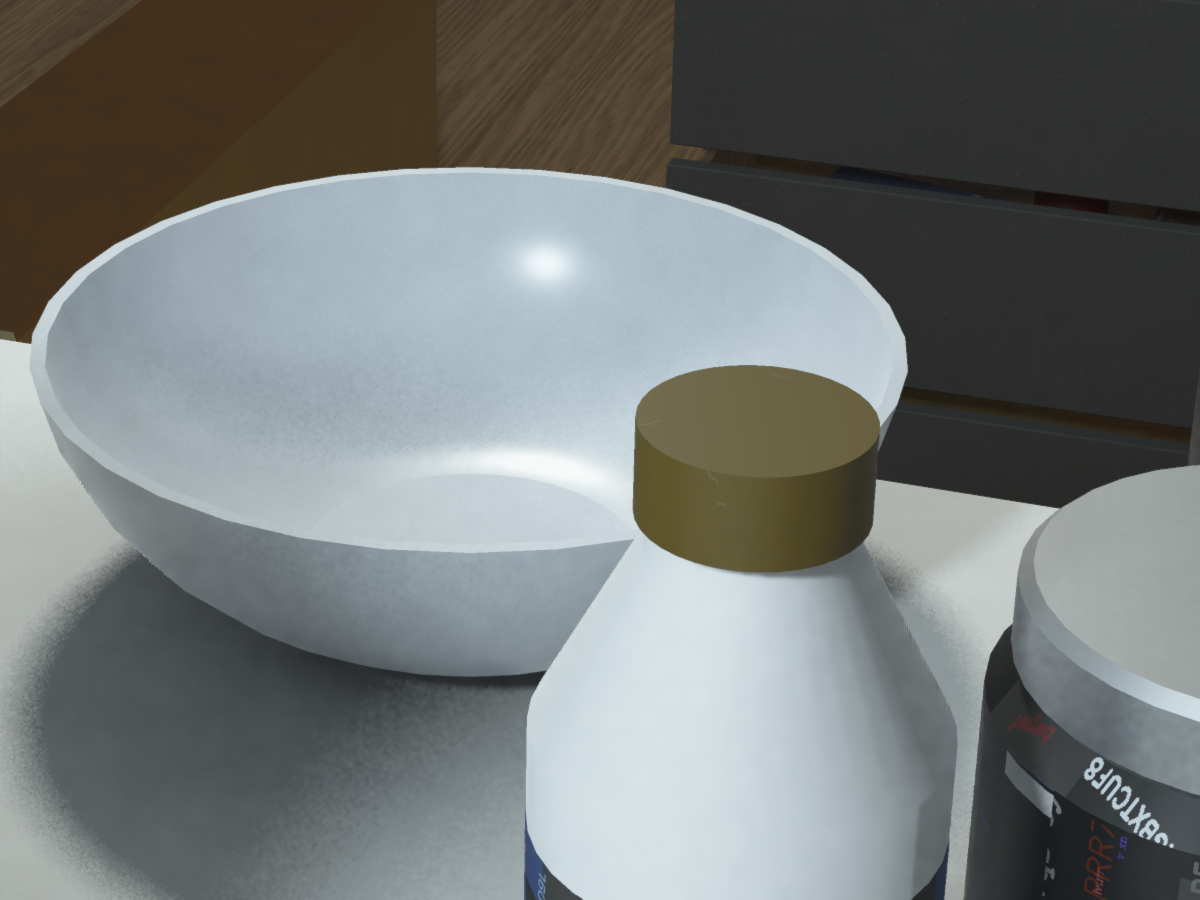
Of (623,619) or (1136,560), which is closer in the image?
(623,619)

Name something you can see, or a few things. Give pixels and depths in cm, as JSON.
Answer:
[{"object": "bowl", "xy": [421, 393], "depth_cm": 66.9}]

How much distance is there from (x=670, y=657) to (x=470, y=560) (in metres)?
0.158

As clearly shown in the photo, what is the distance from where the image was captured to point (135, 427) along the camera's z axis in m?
0.624

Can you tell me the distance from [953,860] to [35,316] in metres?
1.486

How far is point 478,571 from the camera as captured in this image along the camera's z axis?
1.735 ft

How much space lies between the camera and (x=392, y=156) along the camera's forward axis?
2569mm

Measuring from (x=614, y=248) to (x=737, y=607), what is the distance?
31.0 centimetres

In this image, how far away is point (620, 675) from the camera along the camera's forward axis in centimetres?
37.6

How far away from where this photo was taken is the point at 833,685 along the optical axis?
371 mm

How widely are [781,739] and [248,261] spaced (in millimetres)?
317

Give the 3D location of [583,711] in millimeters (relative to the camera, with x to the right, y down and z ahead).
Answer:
(-2, 33, 380)

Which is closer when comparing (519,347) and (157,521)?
(157,521)

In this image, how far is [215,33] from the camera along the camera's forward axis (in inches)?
95.16

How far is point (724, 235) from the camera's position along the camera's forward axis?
659mm

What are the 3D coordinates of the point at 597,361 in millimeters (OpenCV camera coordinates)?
(-1, -19, 670)

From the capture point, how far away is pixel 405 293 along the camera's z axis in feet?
2.215

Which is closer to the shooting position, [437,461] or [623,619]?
[623,619]
